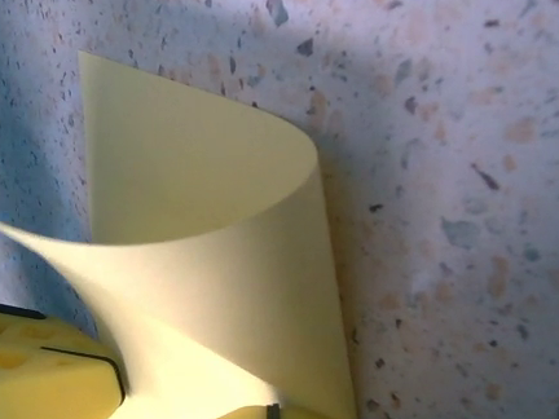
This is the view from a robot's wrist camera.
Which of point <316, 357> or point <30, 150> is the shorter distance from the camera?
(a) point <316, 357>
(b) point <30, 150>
a
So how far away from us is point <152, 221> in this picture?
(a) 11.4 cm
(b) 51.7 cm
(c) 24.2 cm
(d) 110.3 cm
a
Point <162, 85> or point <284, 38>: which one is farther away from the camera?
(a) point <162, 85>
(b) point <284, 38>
a
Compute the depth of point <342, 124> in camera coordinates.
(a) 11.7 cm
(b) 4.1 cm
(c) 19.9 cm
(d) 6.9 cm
d
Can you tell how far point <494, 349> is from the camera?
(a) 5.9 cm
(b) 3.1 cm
a
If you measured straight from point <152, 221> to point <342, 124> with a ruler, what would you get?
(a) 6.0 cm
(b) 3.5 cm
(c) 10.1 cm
a
